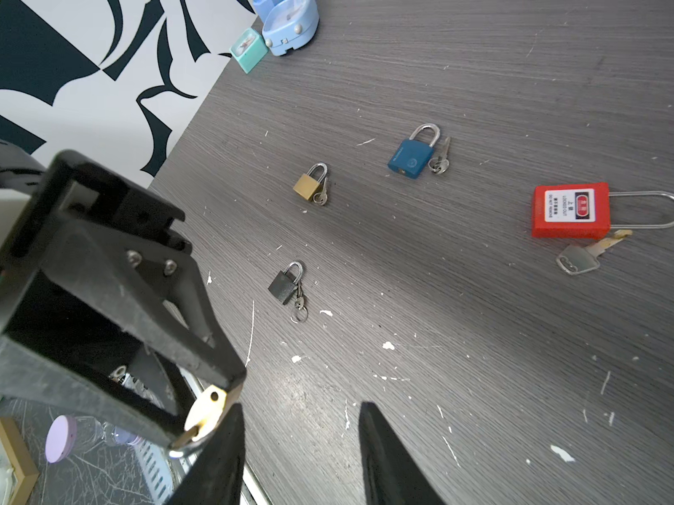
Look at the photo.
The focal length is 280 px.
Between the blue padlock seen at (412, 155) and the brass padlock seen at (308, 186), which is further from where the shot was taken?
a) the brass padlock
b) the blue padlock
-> a
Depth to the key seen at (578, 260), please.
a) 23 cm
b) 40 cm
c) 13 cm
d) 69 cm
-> a
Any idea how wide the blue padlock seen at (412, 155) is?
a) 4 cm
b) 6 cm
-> a
